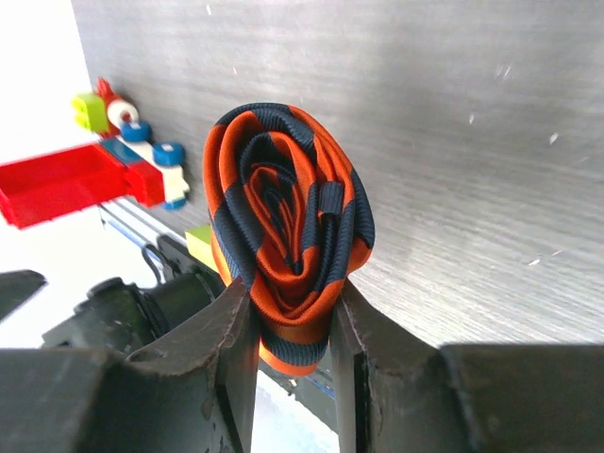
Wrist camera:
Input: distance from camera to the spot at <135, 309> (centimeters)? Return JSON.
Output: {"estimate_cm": 35.2}
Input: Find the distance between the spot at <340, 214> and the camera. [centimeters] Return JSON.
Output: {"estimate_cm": 11.7}
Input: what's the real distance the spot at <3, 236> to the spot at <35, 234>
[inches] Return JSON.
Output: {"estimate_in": 1.5}
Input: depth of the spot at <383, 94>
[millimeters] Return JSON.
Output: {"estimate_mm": 212}
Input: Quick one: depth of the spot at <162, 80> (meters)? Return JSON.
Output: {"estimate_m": 0.366}
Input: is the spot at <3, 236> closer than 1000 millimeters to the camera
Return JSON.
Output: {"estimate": true}
